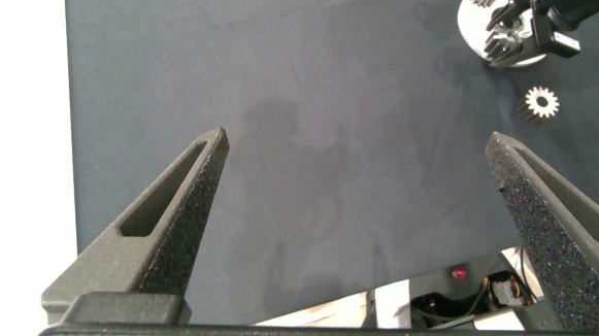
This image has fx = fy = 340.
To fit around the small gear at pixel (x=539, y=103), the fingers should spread 4.3 cm.
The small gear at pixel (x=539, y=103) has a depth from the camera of 41.5 cm.
